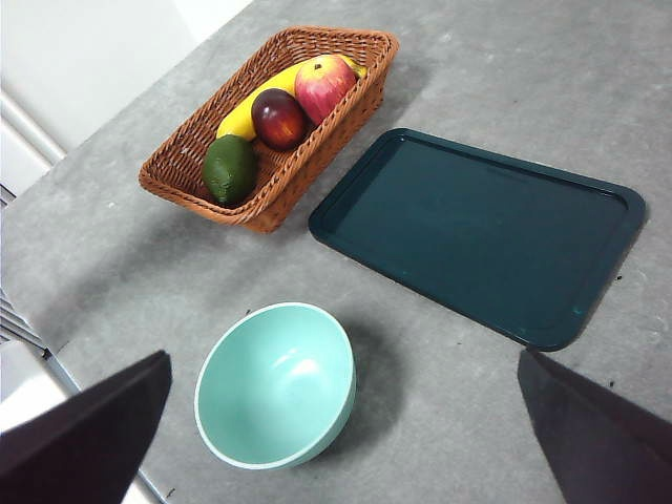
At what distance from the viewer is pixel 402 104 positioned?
0.561 m

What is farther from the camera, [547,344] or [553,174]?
[553,174]

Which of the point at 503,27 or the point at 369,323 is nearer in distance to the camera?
the point at 369,323

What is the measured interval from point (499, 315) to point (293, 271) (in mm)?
196

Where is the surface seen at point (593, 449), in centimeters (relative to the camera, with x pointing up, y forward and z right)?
(-3.8, 9.1, 4.8)

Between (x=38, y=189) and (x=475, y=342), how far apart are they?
0.672 meters

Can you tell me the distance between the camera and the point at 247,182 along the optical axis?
518mm

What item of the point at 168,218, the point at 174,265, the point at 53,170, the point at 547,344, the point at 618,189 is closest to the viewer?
the point at 547,344

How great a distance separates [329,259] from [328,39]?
0.304 meters

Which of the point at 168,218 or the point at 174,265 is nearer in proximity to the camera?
the point at 174,265

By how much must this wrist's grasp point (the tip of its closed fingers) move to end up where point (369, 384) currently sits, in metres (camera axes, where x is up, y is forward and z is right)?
(-0.076, 0.248, 0.018)

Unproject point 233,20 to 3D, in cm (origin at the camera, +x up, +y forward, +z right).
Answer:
(41.2, 85.1, -19.8)

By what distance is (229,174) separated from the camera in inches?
19.75

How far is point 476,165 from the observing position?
0.464 m

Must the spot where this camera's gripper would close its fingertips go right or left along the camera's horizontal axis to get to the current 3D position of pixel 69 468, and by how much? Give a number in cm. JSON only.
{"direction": "left", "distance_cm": 5.0}

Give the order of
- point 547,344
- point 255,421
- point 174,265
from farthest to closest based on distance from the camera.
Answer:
point 174,265 → point 255,421 → point 547,344

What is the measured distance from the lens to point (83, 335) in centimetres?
49.5

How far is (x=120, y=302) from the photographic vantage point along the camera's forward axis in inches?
20.03

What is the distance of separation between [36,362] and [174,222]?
204mm

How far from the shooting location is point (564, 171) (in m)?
0.426

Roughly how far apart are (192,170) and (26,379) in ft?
0.923

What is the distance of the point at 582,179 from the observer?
1.361 ft

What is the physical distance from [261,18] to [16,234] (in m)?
0.513

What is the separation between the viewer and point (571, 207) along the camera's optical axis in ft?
1.325

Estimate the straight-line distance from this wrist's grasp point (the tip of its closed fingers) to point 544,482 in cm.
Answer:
24.3

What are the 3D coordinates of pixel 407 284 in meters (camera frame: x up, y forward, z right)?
(-0.029, 0.408, 0.055)

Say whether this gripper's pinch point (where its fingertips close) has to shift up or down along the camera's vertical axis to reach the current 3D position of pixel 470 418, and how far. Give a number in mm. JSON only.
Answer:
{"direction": "down", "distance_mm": 88}
